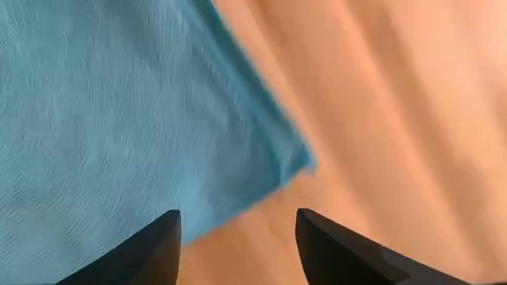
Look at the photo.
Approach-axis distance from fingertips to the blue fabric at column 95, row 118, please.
5.4 cm

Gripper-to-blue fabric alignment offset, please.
6.8 cm left, 2.6 cm up

